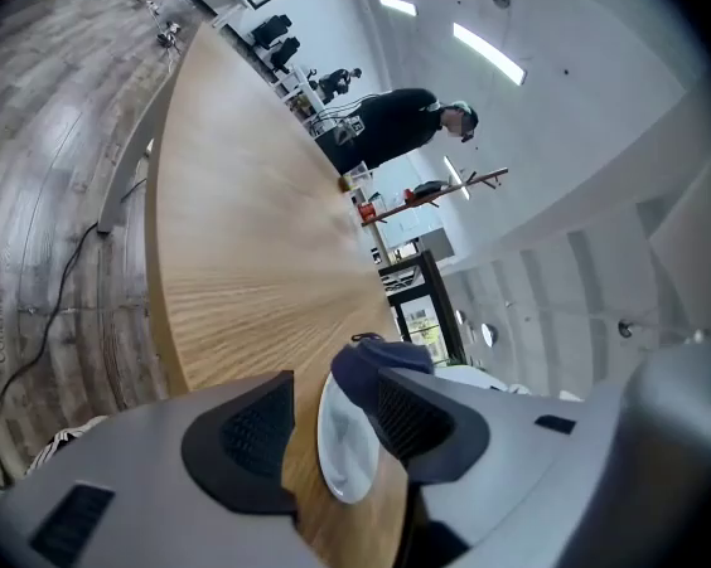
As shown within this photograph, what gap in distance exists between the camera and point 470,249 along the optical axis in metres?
4.672

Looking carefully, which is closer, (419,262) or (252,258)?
(252,258)

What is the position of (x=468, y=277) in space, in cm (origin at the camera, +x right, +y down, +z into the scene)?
(325.8, -17.0, 518.3)

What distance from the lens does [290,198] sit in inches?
9.50

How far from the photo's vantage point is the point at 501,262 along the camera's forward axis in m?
4.221

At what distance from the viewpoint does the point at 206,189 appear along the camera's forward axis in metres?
0.108

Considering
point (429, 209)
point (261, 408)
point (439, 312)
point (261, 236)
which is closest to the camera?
point (261, 408)

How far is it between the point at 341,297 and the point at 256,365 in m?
0.200

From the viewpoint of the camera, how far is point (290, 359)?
0.146 metres

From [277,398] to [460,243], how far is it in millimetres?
5544

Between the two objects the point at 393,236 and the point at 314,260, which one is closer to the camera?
the point at 314,260

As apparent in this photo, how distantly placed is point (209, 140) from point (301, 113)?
516.4 cm

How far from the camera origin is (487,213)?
405.3 cm

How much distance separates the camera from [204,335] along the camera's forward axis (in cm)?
8.4

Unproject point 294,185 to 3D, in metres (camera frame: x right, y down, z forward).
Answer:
(-0.094, -0.155, 0.269)

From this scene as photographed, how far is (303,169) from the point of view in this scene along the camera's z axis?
1.097 ft

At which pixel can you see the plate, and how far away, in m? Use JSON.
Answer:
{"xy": [344, 446], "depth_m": 0.163}

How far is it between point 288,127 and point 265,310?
423 mm

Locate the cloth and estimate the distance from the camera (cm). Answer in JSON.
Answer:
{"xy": [377, 359], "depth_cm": 12.8}
